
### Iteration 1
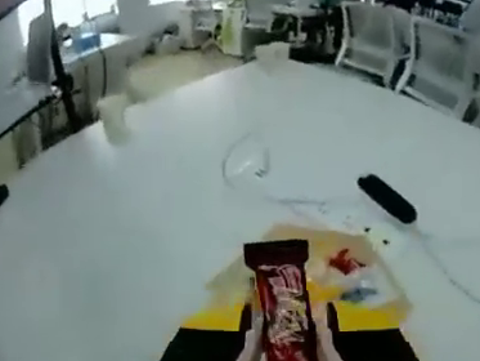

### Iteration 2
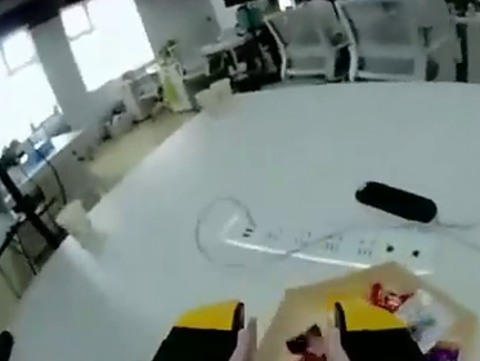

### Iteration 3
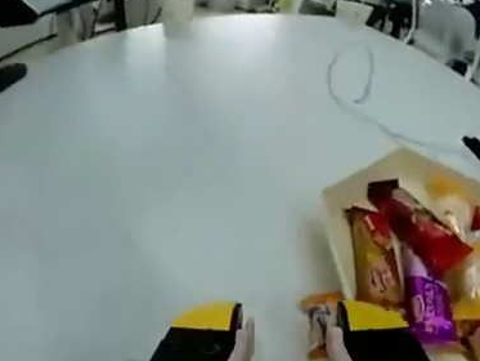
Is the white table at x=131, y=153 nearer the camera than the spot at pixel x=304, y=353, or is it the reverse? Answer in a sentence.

Of the white table at x=131, y=153 and the spot at pixel x=304, y=353, the camera is closer to the spot at pixel x=304, y=353.

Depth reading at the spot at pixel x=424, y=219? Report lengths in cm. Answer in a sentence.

Along the camera's viewing axis, the spot at pixel x=424, y=219 is 15.6 centimeters out.

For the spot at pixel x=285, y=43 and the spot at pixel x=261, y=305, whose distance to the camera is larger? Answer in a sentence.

Comparing the spot at pixel x=285, y=43 with the spot at pixel x=261, y=305, the object at greater depth is the spot at pixel x=285, y=43.

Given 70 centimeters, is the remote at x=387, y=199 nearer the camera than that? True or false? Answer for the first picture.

true

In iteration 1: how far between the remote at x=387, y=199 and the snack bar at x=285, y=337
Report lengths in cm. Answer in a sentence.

The estimated distance from the snack bar at x=285, y=337 to the remote at x=387, y=199 is 35.2 centimeters.

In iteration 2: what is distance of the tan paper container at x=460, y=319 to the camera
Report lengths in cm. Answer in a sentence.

The camera sees the tan paper container at x=460, y=319 at a depth of 15.9 centimeters.

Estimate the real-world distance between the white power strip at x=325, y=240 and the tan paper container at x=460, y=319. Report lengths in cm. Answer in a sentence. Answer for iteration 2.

The tan paper container at x=460, y=319 lies at a distance from the white power strip at x=325, y=240 of about 19.7 centimeters.

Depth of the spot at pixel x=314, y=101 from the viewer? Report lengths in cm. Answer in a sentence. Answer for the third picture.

The spot at pixel x=314, y=101 is at a depth of 31.6 centimeters.

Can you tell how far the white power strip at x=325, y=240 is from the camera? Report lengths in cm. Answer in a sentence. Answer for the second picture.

The white power strip at x=325, y=240 sits 33.2 centimeters from the camera.

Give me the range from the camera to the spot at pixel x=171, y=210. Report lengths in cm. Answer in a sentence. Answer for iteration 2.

The distance from the camera to the spot at pixel x=171, y=210 is 51.7 centimeters.

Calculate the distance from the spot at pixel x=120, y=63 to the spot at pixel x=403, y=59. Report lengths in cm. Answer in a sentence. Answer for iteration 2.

The 3D distance between the spot at pixel x=120, y=63 and the spot at pixel x=403, y=59 comes to 463.6 centimeters.

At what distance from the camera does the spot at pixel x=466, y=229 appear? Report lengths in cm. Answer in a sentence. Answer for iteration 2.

The camera depth at the spot at pixel x=466, y=229 is 24.5 centimeters.

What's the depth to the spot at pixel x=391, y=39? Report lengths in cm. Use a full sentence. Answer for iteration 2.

The distance between the camera and the spot at pixel x=391, y=39 comes out to 119.7 centimeters.

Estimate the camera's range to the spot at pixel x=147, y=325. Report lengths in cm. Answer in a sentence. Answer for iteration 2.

The z-distance from the camera to the spot at pixel x=147, y=325 is 31.8 centimeters.

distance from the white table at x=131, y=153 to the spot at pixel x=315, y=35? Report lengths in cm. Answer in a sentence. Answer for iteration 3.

The spot at pixel x=315, y=35 lies at a distance from the white table at x=131, y=153 of about 53.4 centimeters.

